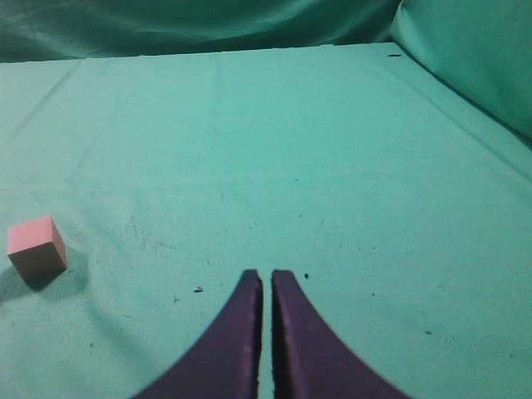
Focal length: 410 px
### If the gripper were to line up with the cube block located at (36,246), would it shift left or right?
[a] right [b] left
b

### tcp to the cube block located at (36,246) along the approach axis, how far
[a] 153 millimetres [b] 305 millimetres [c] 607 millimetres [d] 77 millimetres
a

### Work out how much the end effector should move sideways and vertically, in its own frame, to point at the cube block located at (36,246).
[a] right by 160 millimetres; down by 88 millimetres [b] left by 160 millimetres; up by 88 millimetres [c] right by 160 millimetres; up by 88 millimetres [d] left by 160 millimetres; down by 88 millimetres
d

